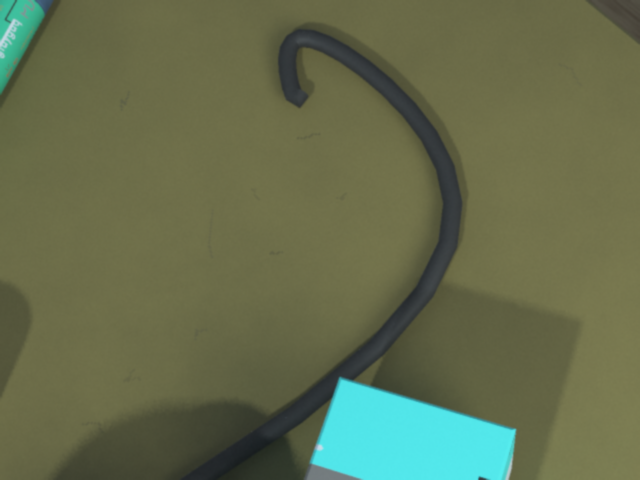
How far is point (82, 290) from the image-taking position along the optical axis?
17.03 inches

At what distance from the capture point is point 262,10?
470 mm

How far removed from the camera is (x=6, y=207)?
0.448 metres

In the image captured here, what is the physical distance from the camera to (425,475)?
0.353 meters

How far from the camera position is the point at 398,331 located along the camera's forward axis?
411mm

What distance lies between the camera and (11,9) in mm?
459

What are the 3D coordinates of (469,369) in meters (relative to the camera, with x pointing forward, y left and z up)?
(0.410, -0.045, -0.039)

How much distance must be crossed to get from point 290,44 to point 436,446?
0.526 ft

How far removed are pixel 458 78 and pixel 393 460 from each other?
0.149 metres

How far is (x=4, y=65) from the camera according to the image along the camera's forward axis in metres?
0.456

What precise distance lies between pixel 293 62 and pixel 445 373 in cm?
11.7

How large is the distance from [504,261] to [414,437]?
8.6cm

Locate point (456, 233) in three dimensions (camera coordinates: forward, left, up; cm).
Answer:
(42.3, -4.2, 0.2)

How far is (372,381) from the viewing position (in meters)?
0.411

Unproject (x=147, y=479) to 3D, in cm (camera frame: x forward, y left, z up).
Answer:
(40.5, 5.1, -7.1)

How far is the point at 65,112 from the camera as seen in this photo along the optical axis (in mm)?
461

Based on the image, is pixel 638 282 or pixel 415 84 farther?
pixel 415 84

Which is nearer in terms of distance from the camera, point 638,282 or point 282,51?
point 638,282

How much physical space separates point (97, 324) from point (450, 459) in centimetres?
13.0
